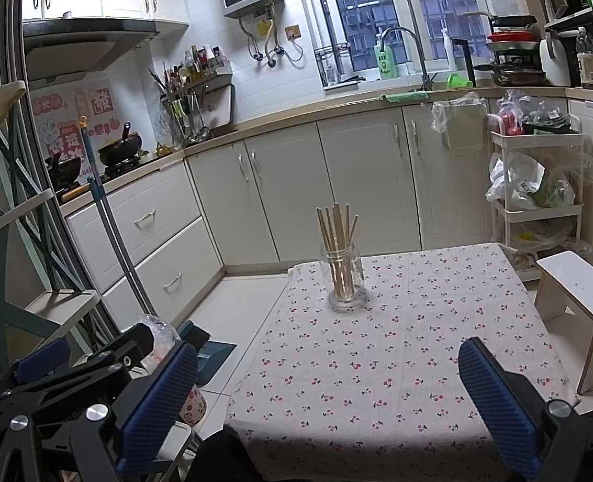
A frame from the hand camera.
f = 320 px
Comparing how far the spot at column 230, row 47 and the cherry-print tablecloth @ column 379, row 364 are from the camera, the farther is the spot at column 230, row 47.
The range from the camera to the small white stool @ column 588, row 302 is 0.6 meters.
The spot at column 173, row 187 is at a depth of 1.6 meters.
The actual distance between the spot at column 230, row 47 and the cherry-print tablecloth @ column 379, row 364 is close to 2.1 meters.
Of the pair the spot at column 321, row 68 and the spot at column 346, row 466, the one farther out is the spot at column 321, row 68.
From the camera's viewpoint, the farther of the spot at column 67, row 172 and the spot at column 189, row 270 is the spot at column 189, row 270.
